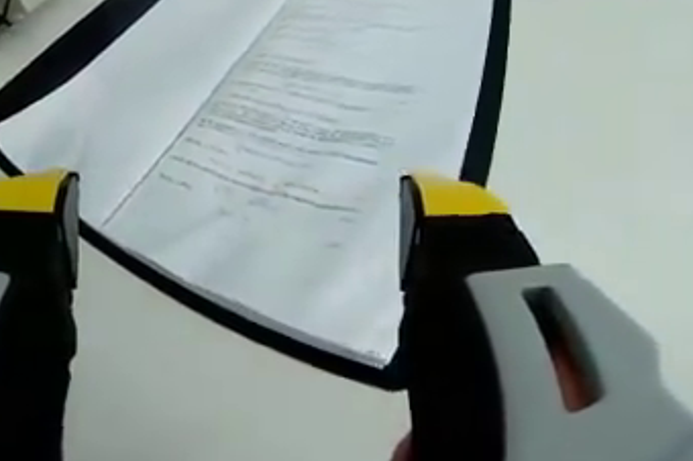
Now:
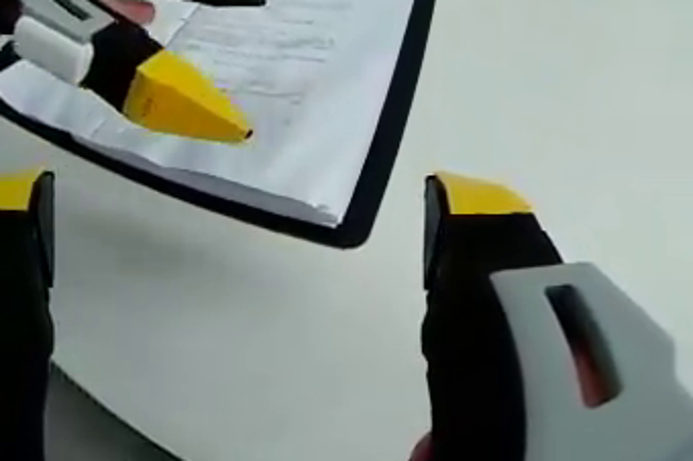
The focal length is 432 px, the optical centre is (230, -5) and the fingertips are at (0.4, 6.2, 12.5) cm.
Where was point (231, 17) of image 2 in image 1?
[267, 91]
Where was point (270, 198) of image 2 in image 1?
[311, 337]
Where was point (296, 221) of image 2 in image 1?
[339, 358]
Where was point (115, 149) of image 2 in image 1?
[130, 248]
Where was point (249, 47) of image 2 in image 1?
[288, 135]
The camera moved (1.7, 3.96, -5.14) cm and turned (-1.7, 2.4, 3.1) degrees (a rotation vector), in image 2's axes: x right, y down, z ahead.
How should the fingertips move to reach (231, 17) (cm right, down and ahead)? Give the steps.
In image 1: (267, 91)
Lens distortion: small
Without the rotation = (267, 91) rotated by (1.7, -2.4, -3.1) degrees = (253, 76)
Disparity in y = 76 - 17 = 59 px
Pixels from centre = 76 - (-5) = 81 px
Depth = (focal length * move down - pixels from centre * move ahead) / disparity = (432 * 3.96 - 81 * (-5.14)) / 59 = (1710.72 - (-416.34)) / 59 = 2127.06 / 59 = 36.1 cm
Right of the camera = (x - centre x) * depth / focal length = (231 - 230) * 36.1 / 432 = 0.1 cm
Down from the camera = (y - centre y) * depth / focal length = (17 - (-5)) * 36.1 / 432 = 1.8 cm
From the fingertips = (right, down, depth) - fingertips = (0.1, 1.8, 36.1) - (0.4, 6.2, 12.5) = (-0.3, -4.4, 23.6) cm
Is that point where the fingertips would close? no
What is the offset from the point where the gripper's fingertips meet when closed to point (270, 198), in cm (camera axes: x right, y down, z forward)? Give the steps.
In image 1: (311, 337)
Lens distortion: too large to triangulate
Depth by eye ~ 20.1 cm
Right of the camera ~ 2.0 cm
Down from the camera ~ 10.3 cm
From the fingertips = (right, down, depth) - fingertips = (2.0, 10.3, 20.1) - (0.4, 6.2, 12.5) = (1.6, 4.1, 7.6) cm
Is that point where the fingertips would close? no
